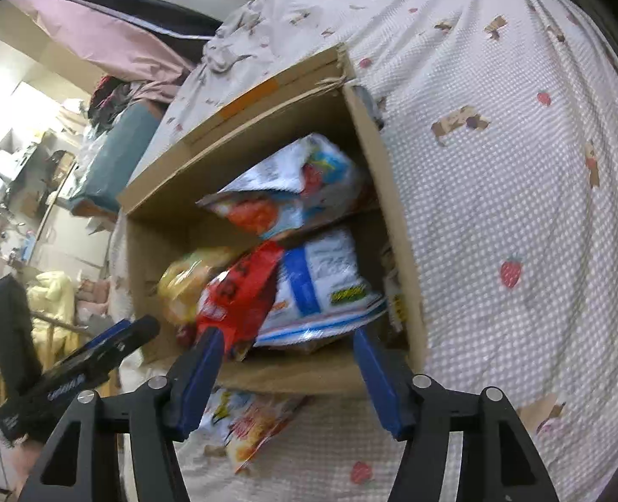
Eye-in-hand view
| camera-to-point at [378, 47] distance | 345 mm. |
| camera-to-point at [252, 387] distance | 164 mm. |
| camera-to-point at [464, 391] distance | 154 mm. |
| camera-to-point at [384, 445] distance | 167 mm. |
